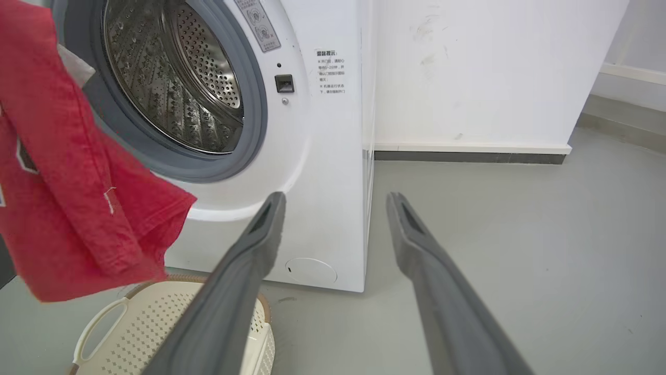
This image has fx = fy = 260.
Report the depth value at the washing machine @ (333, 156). 36.1cm
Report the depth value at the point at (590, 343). 46.2cm
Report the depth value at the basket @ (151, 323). 51.3cm
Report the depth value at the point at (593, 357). 44.3cm
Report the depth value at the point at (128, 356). 46.4cm
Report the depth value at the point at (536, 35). 69.7cm
